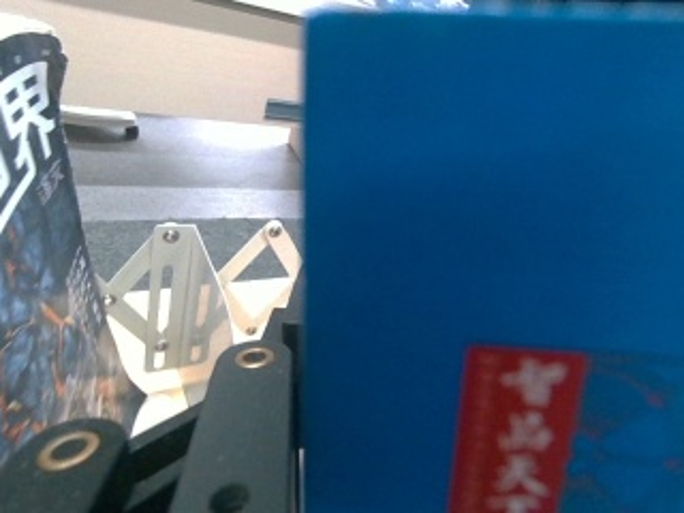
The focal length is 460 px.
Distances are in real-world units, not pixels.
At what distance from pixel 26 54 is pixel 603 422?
0.708 feet

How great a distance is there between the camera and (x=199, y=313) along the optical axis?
11.46 inches

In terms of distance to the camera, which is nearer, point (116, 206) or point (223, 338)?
point (223, 338)

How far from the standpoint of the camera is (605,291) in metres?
0.056

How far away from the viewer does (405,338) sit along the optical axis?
0.062 metres

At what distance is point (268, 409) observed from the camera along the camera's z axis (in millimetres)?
65

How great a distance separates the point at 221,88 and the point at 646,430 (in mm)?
1522

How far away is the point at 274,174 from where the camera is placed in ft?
6.542

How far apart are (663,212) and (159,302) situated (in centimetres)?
30.7

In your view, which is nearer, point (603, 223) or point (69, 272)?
point (603, 223)

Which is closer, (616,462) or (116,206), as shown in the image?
(616,462)

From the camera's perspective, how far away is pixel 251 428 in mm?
61

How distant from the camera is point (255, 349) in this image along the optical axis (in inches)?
3.12

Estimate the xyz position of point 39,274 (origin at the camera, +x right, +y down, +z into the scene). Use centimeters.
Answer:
(-12.6, 0.8, 19.8)

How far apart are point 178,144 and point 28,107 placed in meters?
1.911

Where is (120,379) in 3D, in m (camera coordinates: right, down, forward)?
(-0.149, 0.083, 0.319)

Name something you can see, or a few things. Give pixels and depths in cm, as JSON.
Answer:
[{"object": "white folding rack", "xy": [180, 311], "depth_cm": 32.2}, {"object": "blue cover", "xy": [554, 234], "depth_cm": 5.5}]

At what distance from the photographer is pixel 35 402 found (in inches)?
7.38
